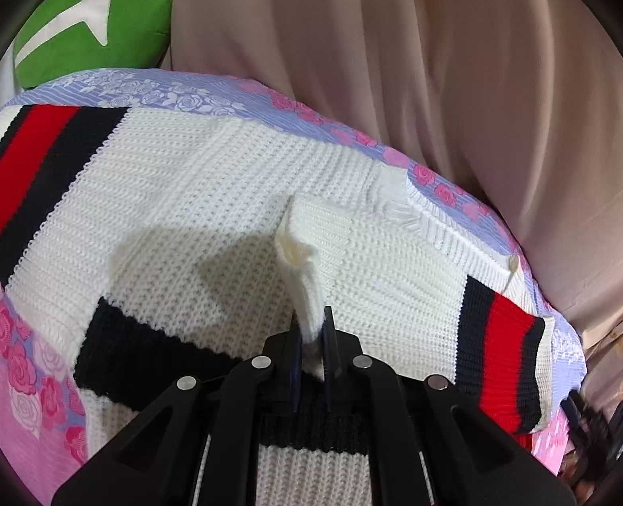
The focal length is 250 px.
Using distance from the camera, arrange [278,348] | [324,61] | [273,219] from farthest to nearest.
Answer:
[324,61] > [273,219] > [278,348]

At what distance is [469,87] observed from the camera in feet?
0.583

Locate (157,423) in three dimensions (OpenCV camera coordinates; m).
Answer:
(-0.044, 0.049, 0.047)

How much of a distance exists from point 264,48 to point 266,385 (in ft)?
1.127

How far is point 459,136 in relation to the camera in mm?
251

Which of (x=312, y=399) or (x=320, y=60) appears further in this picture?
(x=320, y=60)

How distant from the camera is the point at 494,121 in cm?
18.6

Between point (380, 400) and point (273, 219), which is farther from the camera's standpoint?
point (273, 219)

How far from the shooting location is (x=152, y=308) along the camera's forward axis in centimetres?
9.4

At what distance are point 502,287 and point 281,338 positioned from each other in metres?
0.251

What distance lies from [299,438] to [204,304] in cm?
7.9

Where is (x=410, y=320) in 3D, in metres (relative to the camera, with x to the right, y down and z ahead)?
(0.063, 0.043, 0.144)

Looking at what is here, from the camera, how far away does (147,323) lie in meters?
0.090

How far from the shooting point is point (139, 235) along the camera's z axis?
107 mm

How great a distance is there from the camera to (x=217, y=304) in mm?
107

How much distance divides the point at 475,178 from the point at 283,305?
1.120 feet

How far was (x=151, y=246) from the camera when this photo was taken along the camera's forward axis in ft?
0.349
